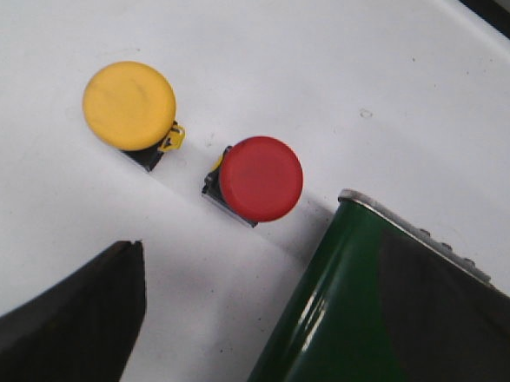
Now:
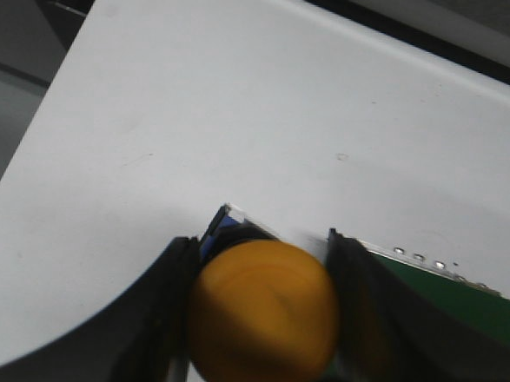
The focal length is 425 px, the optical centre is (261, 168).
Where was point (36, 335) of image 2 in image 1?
out of view
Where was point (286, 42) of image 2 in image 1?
out of view
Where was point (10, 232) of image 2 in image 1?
out of view
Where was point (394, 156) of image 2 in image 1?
[427, 125]
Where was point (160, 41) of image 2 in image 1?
out of view
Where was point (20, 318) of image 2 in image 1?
out of view
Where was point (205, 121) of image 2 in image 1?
[221, 27]
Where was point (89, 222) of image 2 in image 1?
[54, 108]
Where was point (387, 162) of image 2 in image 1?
[417, 130]
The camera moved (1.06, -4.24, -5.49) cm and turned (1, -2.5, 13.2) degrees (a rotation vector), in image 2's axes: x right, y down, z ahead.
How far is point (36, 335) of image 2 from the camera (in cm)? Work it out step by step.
Same point in image 1: out of view, so can't triangulate
Estimated depth ≈ 28.9 cm
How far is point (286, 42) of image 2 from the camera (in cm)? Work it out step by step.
Same point in image 1: out of view, so can't triangulate
Estimated depth ≈ 35.8 cm
